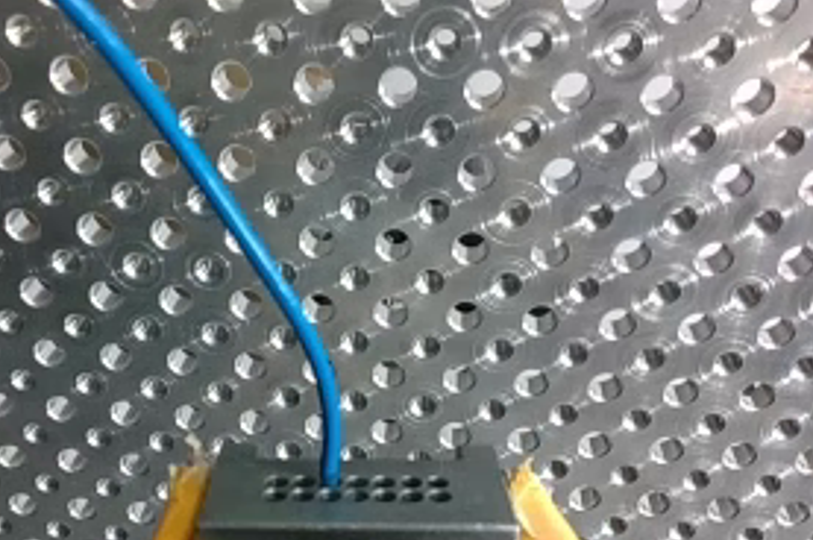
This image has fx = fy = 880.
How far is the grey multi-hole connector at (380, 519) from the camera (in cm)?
11.2
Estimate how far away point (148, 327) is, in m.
0.256
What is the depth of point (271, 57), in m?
0.208
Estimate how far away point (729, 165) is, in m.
0.210
